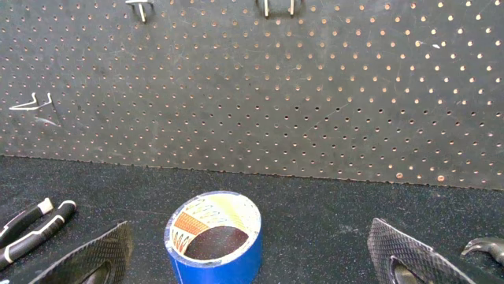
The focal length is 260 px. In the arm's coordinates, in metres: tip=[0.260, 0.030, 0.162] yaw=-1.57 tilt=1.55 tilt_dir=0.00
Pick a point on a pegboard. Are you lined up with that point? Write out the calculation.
Pegboard: at (343, 91)
Where the gripper would land if lowered straight down: below the image
Gap right in the image ≈ 0.110 m
Gap up in the image ≈ 0.237 m
Image right, in the arm's axes = (cos(yaw), sin(yaw)) = (cos(-1.57), sin(-1.57)) = (0.001, -1.000)
Image up, in the arm's axes = (-sin(yaw), cos(yaw)) = (1.000, 0.001)
Move = gap right × image right + gap up × image up = 0.110 × (0.001, -1.000) + 0.237 × (1.000, 0.001) = (0.237, -0.110) m
Goal = tip + move = (0.260, 0.030) + (0.237, -0.110) = (0.497, -0.080) m
Length of the move = √(0.237² + (-0.110)²) = 0.261 m
Lined up (within 0.02 m)? 0.261 ≥ 0.02, so no
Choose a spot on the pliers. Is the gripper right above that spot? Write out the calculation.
Pliers: at (16, 247)
Where the gripper would land if lowered straight down: below the image
Gap right in the image ≈ -0.256 m
Gap up in the image ≈ 0.109 m
Image right, in the arm's axes = (cos(yaw), sin(yaw)) = (cos(-1.57), sin(-1.57)) = (0.001, -1.000)
Image up, in the arm's axes = (-sin(yaw), cos(yaw)) = (1.000, 0.001)
Move = gap right × image right + gap up × image up = -0.256 × (0.001, -1.000) + 0.109 × (1.000, 0.001) = (0.109, 0.256) m
Goal = tip + move = (0.260, 0.030) + (0.109, 0.256) = (0.369, 0.286) m
Length of the move = √(0.109² + 0.256²) = 0.278 m
Lined up (within 0.02 m)? 0.278 ≥ 0.02, so no
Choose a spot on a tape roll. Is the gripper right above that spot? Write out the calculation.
Tape roll: at (216, 209)
Where the gripper would land if lowered straight down: below the image
Gap right in the image ≈ -0.043 m
Gap up in the image ≈ 0.137 m
Image right, in the arm's axes = (cos(yaw), sin(yaw)) = (cos(-1.57), sin(-1.57)) = (0.001, -1.000)
Image up, in the arm's axes = (-sin(yaw), cos(yaw)) = (1.000, 0.001)
Move = gap right × image right + gap up × image up = -0.043 × (0.001, -1.000) + 0.137 × (1.000, 0.001) = (0.137, 0.043) m
Goal = tip + move = (0.260, 0.030) + (0.137, 0.043) = (0.397, 0.073) m
Length of the move = √(0.137² + 0.043²) = 0.144 m
Lined up (within 0.02 m)? 0.144 ≥ 0.02, so no
